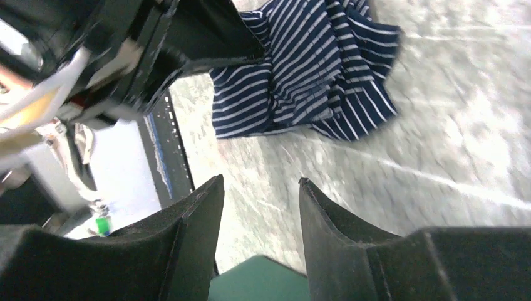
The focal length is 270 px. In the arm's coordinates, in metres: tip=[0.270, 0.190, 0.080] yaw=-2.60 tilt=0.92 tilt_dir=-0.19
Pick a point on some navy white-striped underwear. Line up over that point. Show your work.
Navy white-striped underwear: pixel (312, 88)
Spot straight below the gripper: (333, 152)
Gap right in the picture ≈ -0.008 m
Gap up in the picture ≈ 0.047 m
Picture right, in the arm's axes = (cos(yaw), sin(yaw)) = (cos(-2.60), sin(-2.60)) = (-0.857, -0.516)
Picture up, in the arm's axes = (-sin(yaw), cos(yaw)) = (0.516, -0.857)
Move = gap right * picture right + gap up * picture up = -0.008 * (-0.857, -0.516) + 0.047 * (0.516, -0.857) = (0.031, -0.036) m
Target = tip + move = (0.270, 0.190) + (0.031, -0.036) = (0.301, 0.154) m
Length of the move = sqrt(0.031^2 + (-0.036)^2) = 0.048 m
Already lined up (within 0.02 m)? 0.048 >= 0.02, so no
